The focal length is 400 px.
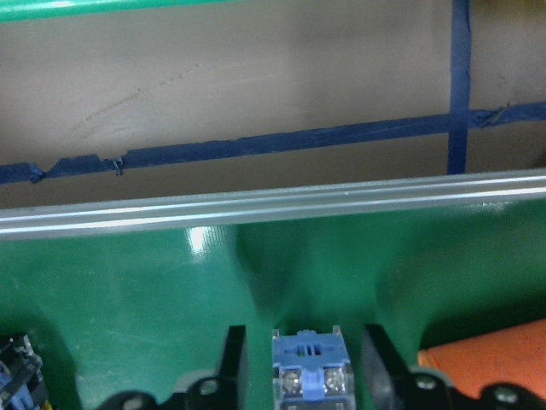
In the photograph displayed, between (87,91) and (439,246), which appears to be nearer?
(439,246)

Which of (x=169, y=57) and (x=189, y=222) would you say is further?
(x=169, y=57)

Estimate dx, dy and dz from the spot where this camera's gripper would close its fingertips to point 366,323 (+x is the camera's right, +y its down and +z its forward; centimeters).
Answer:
(2.6, -0.9, 0.5)

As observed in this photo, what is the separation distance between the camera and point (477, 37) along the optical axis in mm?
191

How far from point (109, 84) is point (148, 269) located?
0.10 metres

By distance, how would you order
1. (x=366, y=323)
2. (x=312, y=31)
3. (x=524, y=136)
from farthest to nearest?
(x=524, y=136), (x=312, y=31), (x=366, y=323)

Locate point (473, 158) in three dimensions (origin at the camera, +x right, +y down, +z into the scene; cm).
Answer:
(10.7, -2.5, 21.3)

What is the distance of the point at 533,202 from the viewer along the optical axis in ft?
0.48

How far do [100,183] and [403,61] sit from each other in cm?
16.8

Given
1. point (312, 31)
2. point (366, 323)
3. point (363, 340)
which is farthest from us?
point (312, 31)

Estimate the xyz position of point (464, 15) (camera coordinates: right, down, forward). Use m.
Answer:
(0.090, -0.090, 0.188)

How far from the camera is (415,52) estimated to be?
193mm

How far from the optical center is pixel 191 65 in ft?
0.63

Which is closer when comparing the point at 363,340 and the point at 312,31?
the point at 363,340

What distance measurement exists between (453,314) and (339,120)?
0.347 feet

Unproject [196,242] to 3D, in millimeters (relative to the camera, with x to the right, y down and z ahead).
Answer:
(-30, 14, 151)

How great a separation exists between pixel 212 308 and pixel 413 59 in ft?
0.49

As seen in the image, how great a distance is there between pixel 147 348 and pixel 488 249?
14.5 cm

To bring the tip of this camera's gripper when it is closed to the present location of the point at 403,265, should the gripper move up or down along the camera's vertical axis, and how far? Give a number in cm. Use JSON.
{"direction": "up", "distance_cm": 3.4}

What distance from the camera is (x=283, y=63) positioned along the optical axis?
193mm

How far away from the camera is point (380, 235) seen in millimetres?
151

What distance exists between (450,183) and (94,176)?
0.17 metres

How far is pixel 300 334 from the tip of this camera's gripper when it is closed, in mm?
13

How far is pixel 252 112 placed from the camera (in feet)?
0.66

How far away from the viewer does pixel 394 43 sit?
19.1 cm

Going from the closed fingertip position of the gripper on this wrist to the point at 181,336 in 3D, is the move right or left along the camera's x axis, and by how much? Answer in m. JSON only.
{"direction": "left", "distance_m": 0.051}

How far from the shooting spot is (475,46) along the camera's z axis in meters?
0.19
